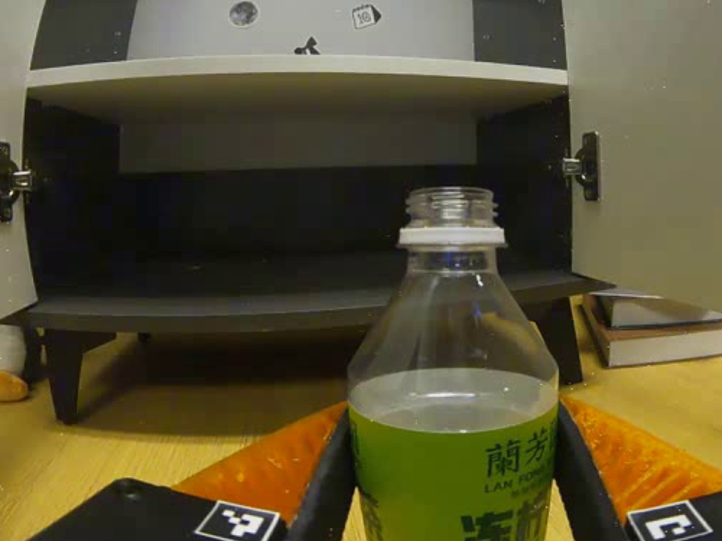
> How far does the camera sit from the bottle seen at x=451, y=424? Reply in plain English.
Looking through the camera, the bottle seen at x=451, y=424 is about 10.3 centimeters away.
> How far does the camera sit from the point at x=201, y=401? Reply in plain English.
Looking through the camera, the point at x=201, y=401 is about 44.4 centimeters away.
> How far does the camera sit from the point at x=703, y=345? Reply in plain English.
Looking through the camera, the point at x=703, y=345 is about 40.9 centimeters away.
> How far does the camera sit from the point at x=488, y=231? Reply in plain English.
Looking through the camera, the point at x=488, y=231 is about 11.6 centimeters away.
> How far does the camera sit from the point at x=318, y=129? Reply in plain English.
Looking through the camera, the point at x=318, y=129 is about 54.9 centimeters away.
